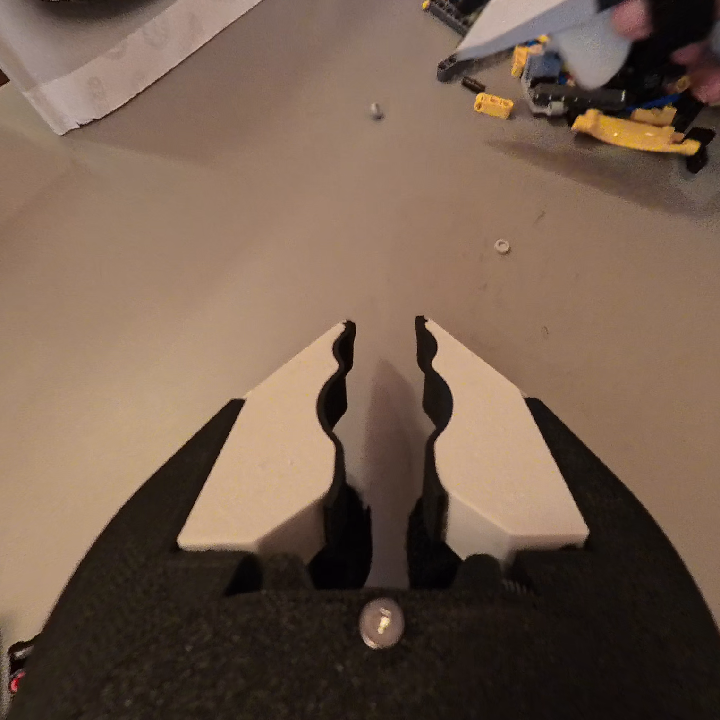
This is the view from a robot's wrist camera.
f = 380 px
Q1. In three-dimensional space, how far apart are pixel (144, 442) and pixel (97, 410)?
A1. They're about 2.6cm apart.

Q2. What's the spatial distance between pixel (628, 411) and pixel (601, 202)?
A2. The distance is about 12.5cm.

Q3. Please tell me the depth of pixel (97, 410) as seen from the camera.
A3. About 17.4cm.

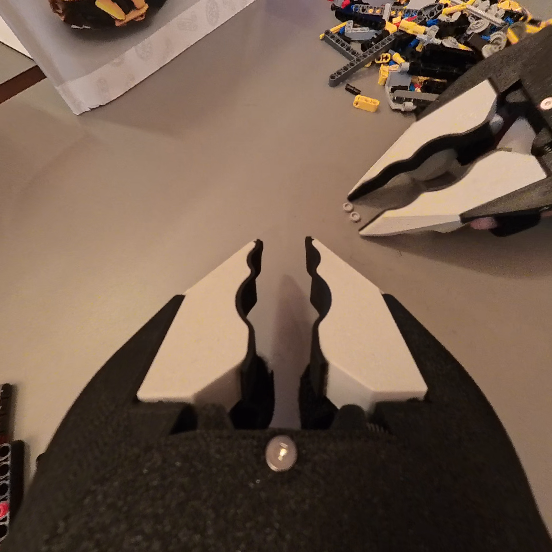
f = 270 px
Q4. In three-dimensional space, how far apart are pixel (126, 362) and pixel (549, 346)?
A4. They're about 24.7cm apart.

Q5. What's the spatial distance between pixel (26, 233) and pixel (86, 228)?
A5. The distance is about 3.8cm.

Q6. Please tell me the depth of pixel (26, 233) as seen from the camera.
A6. About 19.1cm.

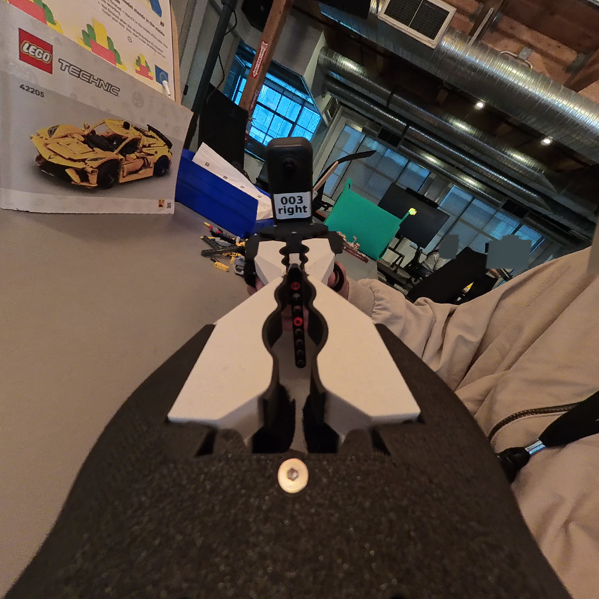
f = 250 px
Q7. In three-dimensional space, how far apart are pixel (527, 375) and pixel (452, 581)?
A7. They're about 32.9cm apart.

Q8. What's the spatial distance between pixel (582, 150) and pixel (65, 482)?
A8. The distance is about 461.2cm.

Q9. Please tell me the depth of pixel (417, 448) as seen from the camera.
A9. About 5.8cm.

